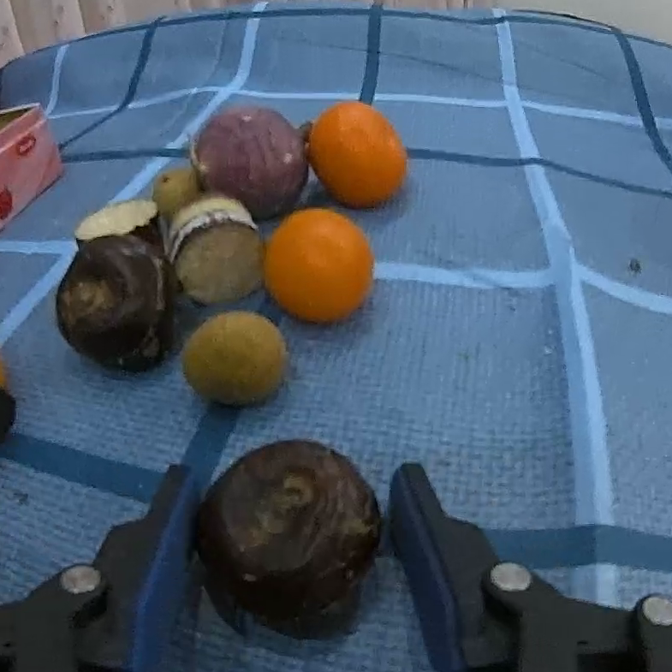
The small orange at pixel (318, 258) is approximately four centimetres in width.
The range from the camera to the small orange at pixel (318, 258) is sixteen centimetres.
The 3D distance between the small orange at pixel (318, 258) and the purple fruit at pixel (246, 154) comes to seven centimetres.
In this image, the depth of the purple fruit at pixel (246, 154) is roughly twenty centimetres.
